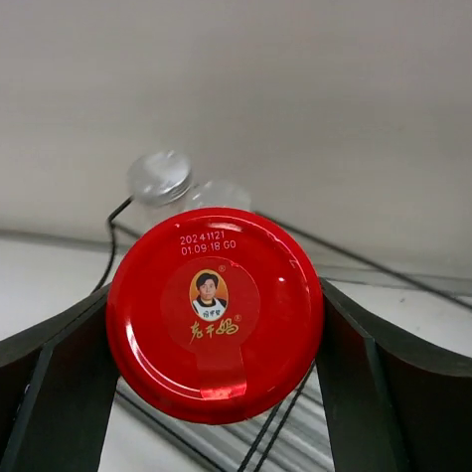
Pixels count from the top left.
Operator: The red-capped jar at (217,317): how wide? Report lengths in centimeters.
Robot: Roughly 6.2 centimeters.
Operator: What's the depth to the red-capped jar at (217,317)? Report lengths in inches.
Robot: The red-capped jar at (217,317) sits about 4.3 inches away.
